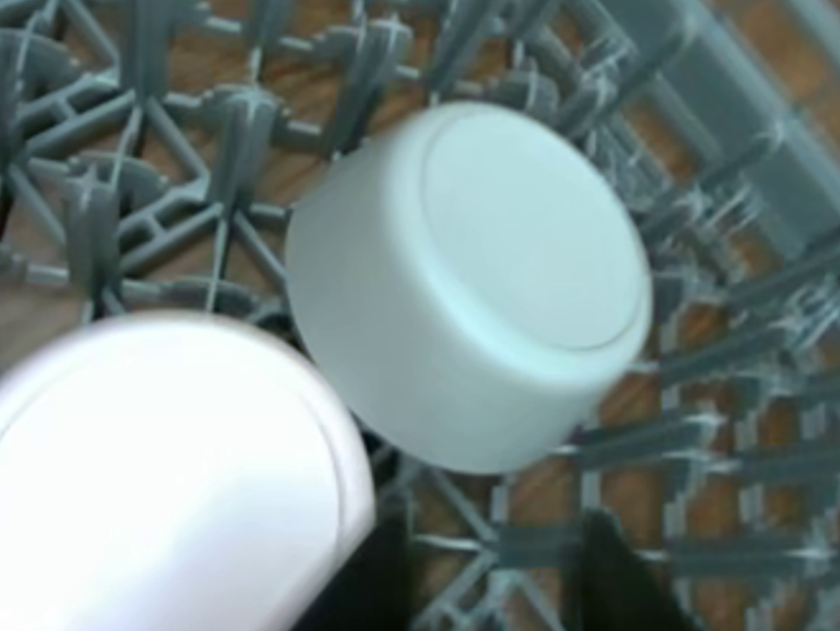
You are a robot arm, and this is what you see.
- the white bowl at pixel (462, 248) - width (mm): 96
